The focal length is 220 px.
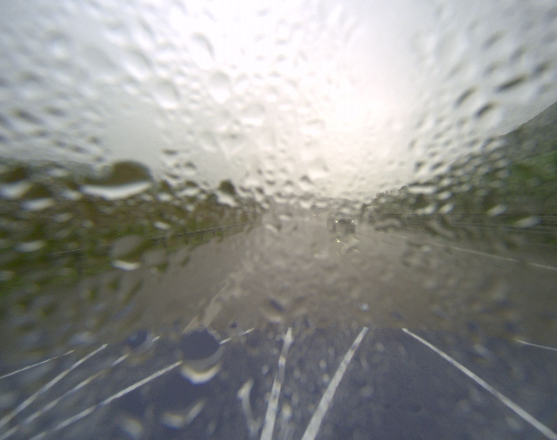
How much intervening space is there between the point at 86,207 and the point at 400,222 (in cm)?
2477

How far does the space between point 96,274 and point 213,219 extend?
71.9 ft

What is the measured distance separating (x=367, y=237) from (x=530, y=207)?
3330 centimetres

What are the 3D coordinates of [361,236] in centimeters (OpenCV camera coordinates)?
(559, 110, 1455)

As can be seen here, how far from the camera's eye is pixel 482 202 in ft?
130

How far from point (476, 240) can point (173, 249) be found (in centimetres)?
1684

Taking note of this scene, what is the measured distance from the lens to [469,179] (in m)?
46.6

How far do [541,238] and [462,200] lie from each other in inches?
1783

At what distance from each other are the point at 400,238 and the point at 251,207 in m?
52.0

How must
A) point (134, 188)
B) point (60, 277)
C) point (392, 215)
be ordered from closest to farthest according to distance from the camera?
point (60, 277) → point (392, 215) → point (134, 188)

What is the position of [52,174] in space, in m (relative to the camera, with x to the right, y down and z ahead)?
(-19.07, -3.91, 19.98)

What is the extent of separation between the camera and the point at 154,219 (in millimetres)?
18291

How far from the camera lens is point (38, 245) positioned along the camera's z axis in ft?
30.5

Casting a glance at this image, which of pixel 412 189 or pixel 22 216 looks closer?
pixel 22 216

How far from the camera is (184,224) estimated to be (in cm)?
2092

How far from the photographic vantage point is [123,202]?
1872 cm

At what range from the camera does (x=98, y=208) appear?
15.3 m

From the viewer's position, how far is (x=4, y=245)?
333 inches

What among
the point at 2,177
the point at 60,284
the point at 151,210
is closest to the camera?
the point at 60,284

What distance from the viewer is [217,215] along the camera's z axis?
32.0 m

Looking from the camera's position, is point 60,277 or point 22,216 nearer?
point 60,277

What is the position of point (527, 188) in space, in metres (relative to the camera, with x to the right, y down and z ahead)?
(37.63, -4.68, 31.24)

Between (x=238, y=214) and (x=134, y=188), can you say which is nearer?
(x=134, y=188)
